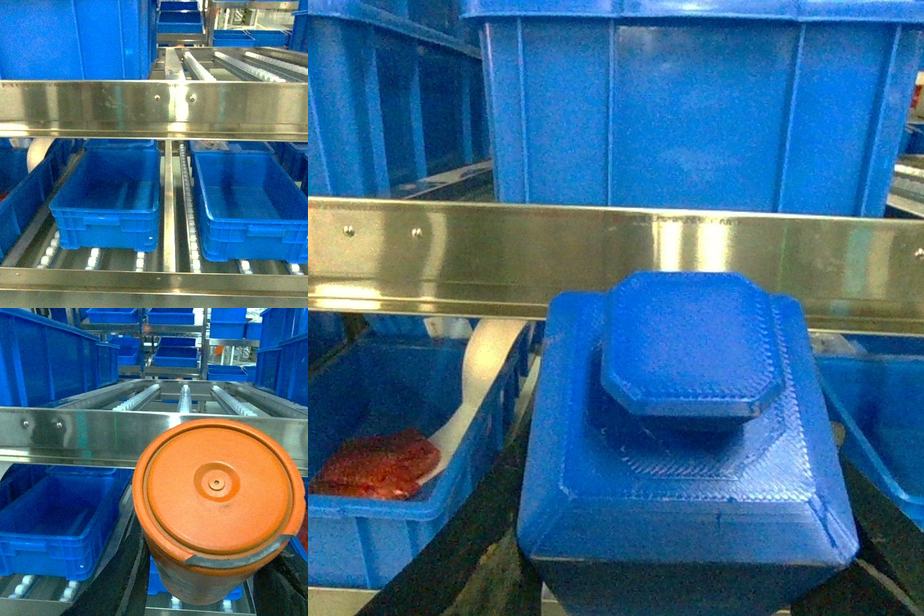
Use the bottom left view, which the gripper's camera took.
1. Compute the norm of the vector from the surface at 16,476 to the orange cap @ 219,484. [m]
1.273 meters
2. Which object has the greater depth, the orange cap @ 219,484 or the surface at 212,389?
The surface at 212,389
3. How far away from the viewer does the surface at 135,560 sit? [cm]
7.1 centimeters
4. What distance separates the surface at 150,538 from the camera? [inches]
2.5 inches
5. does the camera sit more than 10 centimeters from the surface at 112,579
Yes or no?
No
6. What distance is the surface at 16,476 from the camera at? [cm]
117.8 centimeters
